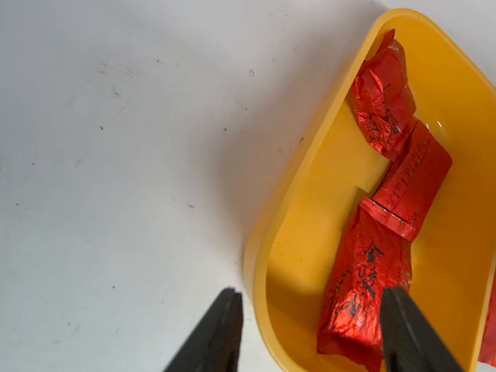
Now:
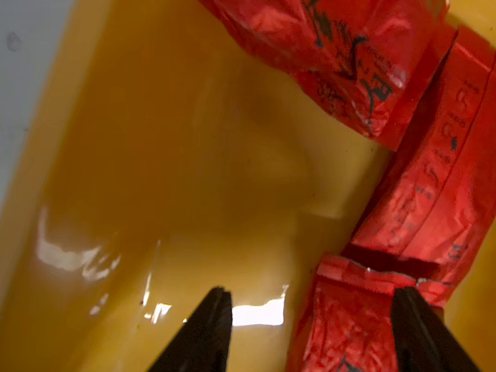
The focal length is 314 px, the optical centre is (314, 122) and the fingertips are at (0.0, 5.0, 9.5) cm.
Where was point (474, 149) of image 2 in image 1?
[423, 170]
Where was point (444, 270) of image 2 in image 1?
[409, 224]
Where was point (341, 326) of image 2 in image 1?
[371, 230]
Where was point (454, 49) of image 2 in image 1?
[416, 126]
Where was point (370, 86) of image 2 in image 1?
[390, 126]
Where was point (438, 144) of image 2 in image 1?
[411, 162]
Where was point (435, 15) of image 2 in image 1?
[411, 111]
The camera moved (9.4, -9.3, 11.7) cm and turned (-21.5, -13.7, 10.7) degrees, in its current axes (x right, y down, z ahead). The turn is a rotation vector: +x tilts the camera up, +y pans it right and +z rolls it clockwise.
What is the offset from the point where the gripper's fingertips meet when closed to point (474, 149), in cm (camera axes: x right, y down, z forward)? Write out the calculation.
In image 1: (423, 170)
Lens distortion: small
With the camera's turn undone = (423, 170) rotated by (21.5, 13.7, -10.7) degrees = (518, 16)
Parallax in y = 16 - 149 = -133 px
Pixels from centre = 16 - 122 = -106 px
Depth = (focal length * move down - pixels from centre * move ahead) / parallax = (314 * (-9.3) - (-106) * 11.7) / (-133) = (-2920.2 - (-1240.2)) / (-133) = -1680 / (-133) = 12.6 cm
Right of the camera = (x - centre x) * depth / focal length = (474 - 314) * 12.6 / 314 = 6.4 cm
Down from the camera = (y - centre y) * depth / focal length = (149 - 122) * 12.6 / 314 = 1.1 cm
Offset = (right, down, depth) - fingertips = (6.4, 1.1, 12.6) - (0.0, 5.0, 9.5) = (6.4, -3.9, 3.1) cm
Would the fingertips close on that exact spot? no
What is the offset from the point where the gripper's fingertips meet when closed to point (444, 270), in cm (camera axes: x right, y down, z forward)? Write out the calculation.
In image 1: (409, 224)
Lens distortion: small
With the camera's turn undone = (409, 224) rotated by (21.5, 13.7, -10.7) degrees = (501, 79)
Parallax in y = 79 - 270 = -191 px
Pixels from centre = 79 - 122 = -43 px
Depth = (focal length * move down - pixels from centre * move ahead) / parallax = (314 * (-9.3) - (-43) * 11.7) / (-191) = (-2920.2 - (-503.1)) / (-191) = -2417.1 / (-191) = 12.7 cm
Right of the camera ~ 5.2 cm
Down from the camera ~ 5.6 cm
Offset = (right, down, depth) - fingertips = (5.2, 5.6, 12.7) - (0.0, 5.0, 9.5) = (5.2, 0.6, 3.2) cm
Would the fingertips close on that exact spot? no
